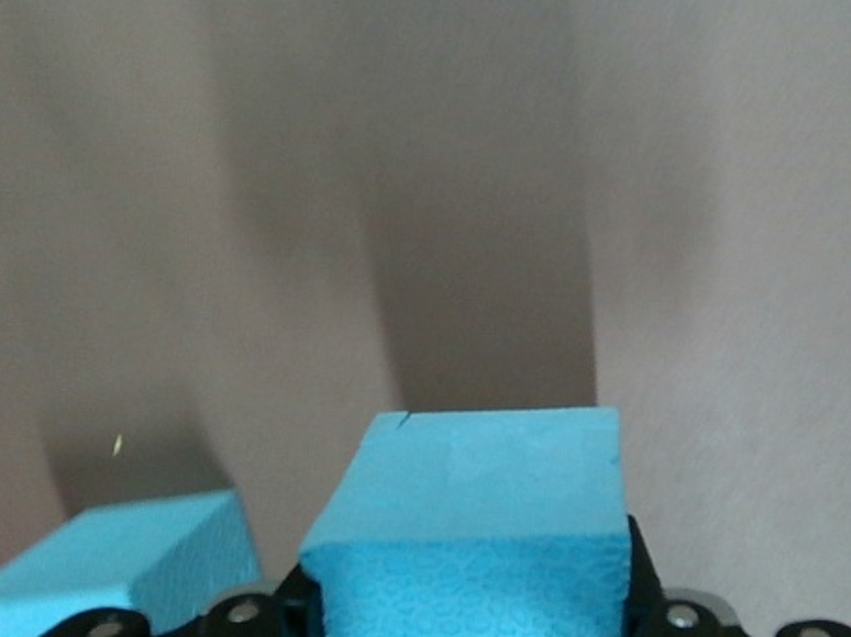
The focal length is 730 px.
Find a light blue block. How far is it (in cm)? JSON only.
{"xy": [464, 552], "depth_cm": 12.1}
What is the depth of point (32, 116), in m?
0.233
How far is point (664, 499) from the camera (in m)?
0.229
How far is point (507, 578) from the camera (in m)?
0.121
